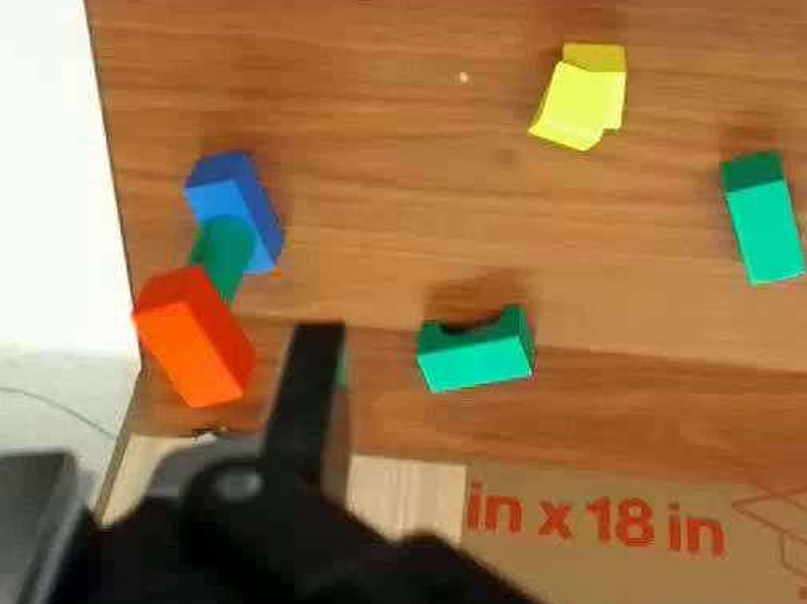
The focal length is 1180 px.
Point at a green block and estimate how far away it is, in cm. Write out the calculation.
Location: (756, 183)
Edges: (747, 156), (780, 280)
Span in the image = sqrt((780 - 747)^2 + (280 - 156)^2) = 128 px
Actual span ≈ 6.7 cm
Depth = focal length * actual span / span in the image = 1180 * 6.7 / 128 = 61.8 cm
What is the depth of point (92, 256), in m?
1.607
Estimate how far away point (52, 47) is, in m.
1.425
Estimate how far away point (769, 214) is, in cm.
58.7
